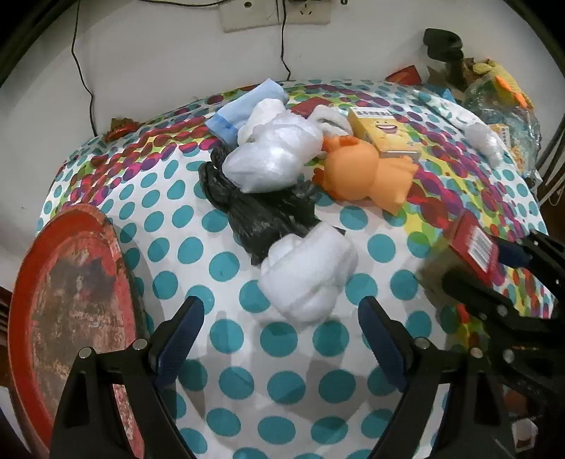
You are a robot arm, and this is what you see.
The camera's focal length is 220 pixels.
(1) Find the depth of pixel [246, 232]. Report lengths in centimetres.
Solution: approximately 13.8 centimetres
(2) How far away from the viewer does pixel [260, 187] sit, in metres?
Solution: approximately 0.138 metres
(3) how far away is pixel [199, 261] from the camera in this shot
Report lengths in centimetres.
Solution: approximately 16.5 centimetres
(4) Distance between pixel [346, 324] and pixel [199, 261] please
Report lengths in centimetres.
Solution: approximately 12.1 centimetres
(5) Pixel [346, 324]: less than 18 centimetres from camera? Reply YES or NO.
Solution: YES
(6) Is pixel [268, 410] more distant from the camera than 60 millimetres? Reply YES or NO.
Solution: YES
